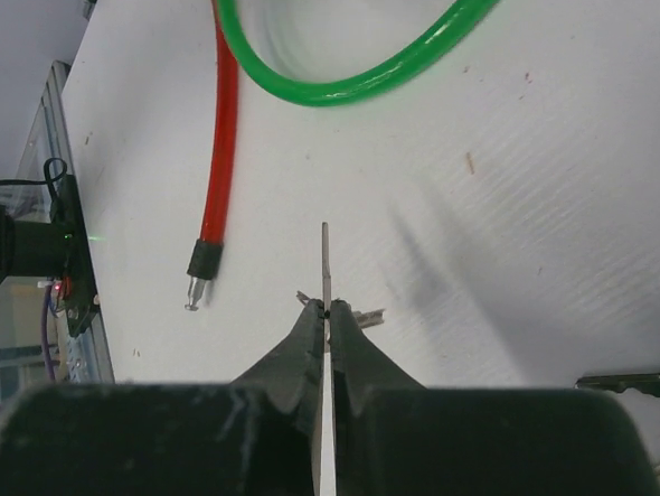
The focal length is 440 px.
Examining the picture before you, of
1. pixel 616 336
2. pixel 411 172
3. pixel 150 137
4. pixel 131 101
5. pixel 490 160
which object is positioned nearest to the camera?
pixel 616 336

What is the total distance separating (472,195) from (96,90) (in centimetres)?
48.3

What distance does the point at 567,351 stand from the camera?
0.494ft

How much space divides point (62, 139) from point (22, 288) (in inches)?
18.57

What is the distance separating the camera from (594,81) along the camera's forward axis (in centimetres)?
15.2

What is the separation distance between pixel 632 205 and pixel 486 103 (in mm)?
69

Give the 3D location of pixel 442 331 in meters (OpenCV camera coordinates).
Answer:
(0.048, 0.036, 0.184)

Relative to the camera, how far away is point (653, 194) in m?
0.137

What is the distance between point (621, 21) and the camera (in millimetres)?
148

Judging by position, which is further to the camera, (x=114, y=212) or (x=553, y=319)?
(x=114, y=212)

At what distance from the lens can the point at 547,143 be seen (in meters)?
0.161

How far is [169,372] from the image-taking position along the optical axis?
339mm

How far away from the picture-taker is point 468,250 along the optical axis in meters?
0.179

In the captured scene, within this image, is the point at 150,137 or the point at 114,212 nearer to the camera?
the point at 150,137

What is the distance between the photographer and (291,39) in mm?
267

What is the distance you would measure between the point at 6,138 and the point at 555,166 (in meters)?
0.829

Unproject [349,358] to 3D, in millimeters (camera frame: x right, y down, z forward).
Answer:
(4, 23, 91)

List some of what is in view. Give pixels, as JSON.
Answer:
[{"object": "key", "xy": [326, 260]}, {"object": "red cable", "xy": [222, 131]}]
